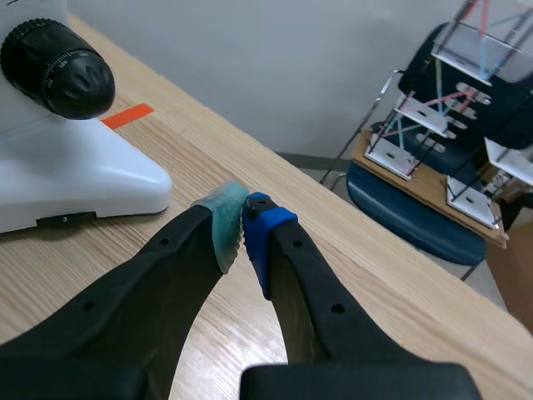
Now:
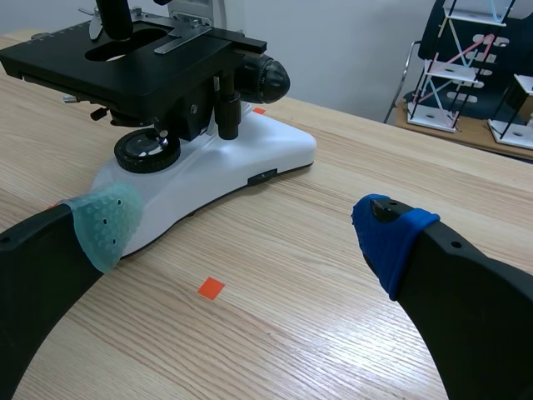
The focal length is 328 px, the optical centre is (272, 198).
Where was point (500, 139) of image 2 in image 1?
[451, 201]
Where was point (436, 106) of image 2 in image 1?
[399, 147]
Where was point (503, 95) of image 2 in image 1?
[472, 154]
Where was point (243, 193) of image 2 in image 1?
[33, 236]
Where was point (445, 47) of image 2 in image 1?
[424, 87]
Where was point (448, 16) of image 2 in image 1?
[434, 54]
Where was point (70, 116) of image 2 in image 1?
out of view
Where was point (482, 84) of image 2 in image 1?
[454, 136]
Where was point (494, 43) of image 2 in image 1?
[475, 98]
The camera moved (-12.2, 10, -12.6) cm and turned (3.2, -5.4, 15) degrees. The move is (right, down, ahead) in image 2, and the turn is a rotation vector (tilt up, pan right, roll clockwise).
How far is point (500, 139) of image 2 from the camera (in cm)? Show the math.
Same point in image 1: (451, 201)
Lens distortion: small
Without the rotation = (451, 201) rotated by (-3.2, 5.4, -15) degrees = (489, 167)
Parallax in y = 167 - 139 = 28 px
Pixels from centre = 167 - 198 = -31 px
Depth = (focal length · move down - pixels from centre · move ahead) / parallax = (328 · 10 - (-31) · (-12.6)) / 28 = (3280 - 390.6) / 28 = 2889.4 / 28 = 103.2 cm
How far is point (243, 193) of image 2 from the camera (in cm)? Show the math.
Same point in image 1: (33, 236)
Lens distortion: small
Without the rotation = (33, 236) rotated by (-3.2, 5.4, -15) degrees = (93, 306)
Parallax in x = 93 - 243 = -150 px
Pixels from centre = 93 - 272 = -179 px
Depth = (focal length · move right - pixels from centre · move ahead) / parallax = (328 · (-12.2) - (-179) · (-12.6)) / (-150) = (-4001.6 - 2255.4) / (-150) = -6257 / (-150) = 41.7 cm
